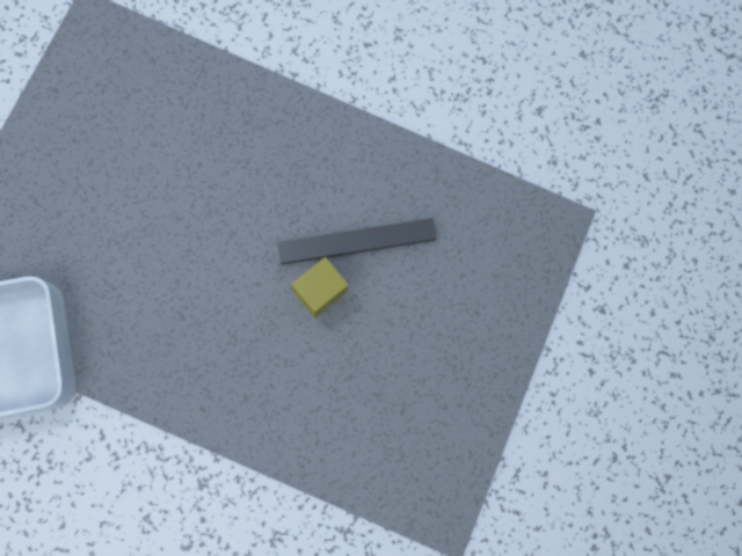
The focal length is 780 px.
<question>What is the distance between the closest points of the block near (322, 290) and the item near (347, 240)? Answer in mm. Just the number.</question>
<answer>8</answer>
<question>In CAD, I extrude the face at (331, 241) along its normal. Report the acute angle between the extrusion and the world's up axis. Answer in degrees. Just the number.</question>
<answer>0</answer>
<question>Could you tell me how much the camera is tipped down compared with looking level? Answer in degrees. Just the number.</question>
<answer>79</answer>
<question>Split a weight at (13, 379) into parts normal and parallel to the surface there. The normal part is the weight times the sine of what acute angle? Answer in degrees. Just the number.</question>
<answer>90</answer>
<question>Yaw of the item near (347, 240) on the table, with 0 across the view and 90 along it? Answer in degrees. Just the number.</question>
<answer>10</answer>
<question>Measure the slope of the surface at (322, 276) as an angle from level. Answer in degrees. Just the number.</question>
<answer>0</answer>
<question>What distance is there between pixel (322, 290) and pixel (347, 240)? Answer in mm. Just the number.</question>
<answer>64</answer>
